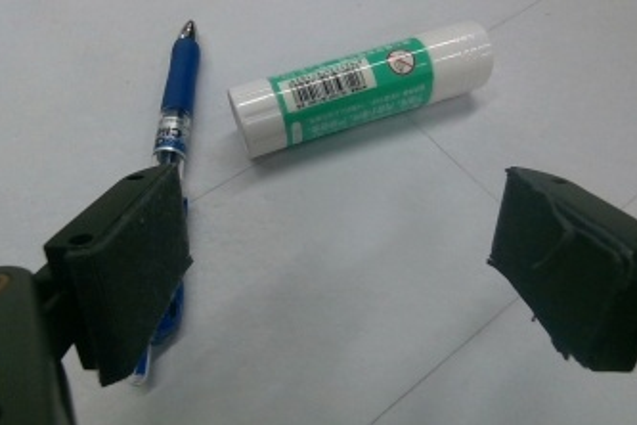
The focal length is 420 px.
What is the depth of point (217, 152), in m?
0.16
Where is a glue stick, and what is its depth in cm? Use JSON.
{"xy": [320, 100], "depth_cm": 14.1}
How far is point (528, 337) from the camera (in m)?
0.13
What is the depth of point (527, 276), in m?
0.09
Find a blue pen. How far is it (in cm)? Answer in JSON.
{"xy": [180, 87], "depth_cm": 16.0}
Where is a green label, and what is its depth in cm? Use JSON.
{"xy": [354, 90], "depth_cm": 14.3}
